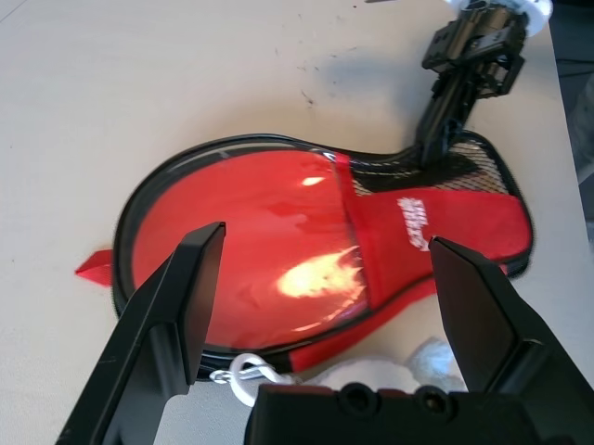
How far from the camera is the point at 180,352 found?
83 mm

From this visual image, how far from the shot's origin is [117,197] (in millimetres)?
290

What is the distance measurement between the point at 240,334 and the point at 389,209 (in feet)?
0.424

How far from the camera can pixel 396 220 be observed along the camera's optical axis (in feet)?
0.823

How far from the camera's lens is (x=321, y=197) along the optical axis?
0.260 m

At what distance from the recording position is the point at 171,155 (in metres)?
0.311

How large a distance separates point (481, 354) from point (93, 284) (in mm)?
248

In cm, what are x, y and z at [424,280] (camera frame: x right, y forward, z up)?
(8.2, 23.5, -3.6)

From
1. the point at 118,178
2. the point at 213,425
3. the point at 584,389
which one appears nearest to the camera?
the point at 584,389

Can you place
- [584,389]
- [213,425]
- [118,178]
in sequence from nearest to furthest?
[584,389], [213,425], [118,178]

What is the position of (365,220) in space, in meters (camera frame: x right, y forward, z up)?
(0.047, 0.251, 0.003)

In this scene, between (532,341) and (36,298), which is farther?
(36,298)

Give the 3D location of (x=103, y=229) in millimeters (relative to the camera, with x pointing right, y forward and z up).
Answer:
(-146, 276, -4)

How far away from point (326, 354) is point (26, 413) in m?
0.178

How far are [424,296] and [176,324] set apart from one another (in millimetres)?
194

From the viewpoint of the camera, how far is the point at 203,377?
8.52 inches

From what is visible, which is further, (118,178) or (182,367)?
(118,178)

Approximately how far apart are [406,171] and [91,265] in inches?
9.46

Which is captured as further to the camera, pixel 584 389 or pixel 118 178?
pixel 118 178

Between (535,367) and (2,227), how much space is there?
337mm

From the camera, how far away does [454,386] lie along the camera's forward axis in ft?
0.713

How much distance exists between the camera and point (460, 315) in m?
0.104

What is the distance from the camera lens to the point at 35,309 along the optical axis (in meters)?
0.243
